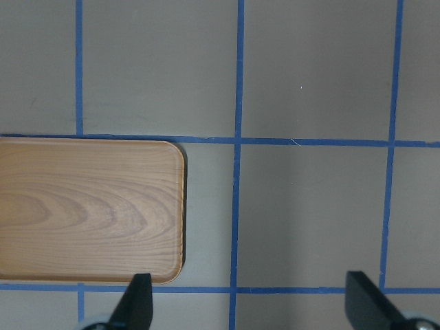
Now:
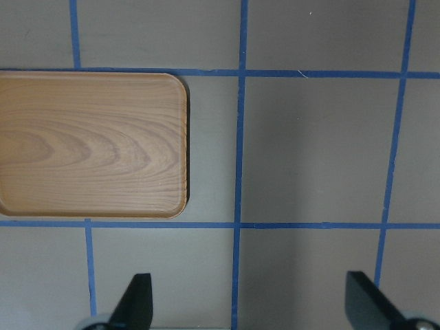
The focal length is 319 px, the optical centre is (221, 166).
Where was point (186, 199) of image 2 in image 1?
[182, 263]
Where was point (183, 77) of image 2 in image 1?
[181, 144]
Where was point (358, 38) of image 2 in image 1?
[347, 110]
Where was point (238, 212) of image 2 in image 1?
[234, 276]
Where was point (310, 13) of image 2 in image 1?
[301, 87]
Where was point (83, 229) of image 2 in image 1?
[76, 293]
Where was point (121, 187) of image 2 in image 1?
[116, 250]
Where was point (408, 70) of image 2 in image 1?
[395, 139]
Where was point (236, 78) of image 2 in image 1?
[232, 145]
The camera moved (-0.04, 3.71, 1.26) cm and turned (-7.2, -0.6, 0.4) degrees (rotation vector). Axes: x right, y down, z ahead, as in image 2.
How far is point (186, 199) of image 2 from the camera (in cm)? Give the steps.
Same point in image 1: (182, 263)
Lens distortion: small
Corrected for the turn = (182, 263) rotated by (7.2, 0.6, -0.4) degrees = (187, 221)
Shift in y = 221 - 199 = 22 px
Pixels from centre = 221 - 166 = 55 px
Depth = (focal length * move down - pixels from centre * move ahead) / shift = (319 * 3.71 - 55 * 1.26) / 22 = (1183.49 - 69.3) / 22 = 1114.19 / 22 = 50.6 cm
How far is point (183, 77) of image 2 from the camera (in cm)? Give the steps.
Same point in image 1: (181, 144)
Lens distortion: small
Corrected for the turn = (181, 144) rotated by (7.2, 0.6, -0.4) degrees = (183, 103)
Shift in y = 103 - 77 = 26 px
Pixels from centre = 103 - 166 = -63 px
Depth = (focal length * move down - pixels from centre * move ahead) / shift = (319 * 3.71 - (-63) * 1.26) / 26 = (1183.49 - (-79.38)) / 26 = 1262.87 / 26 = 48.6 cm
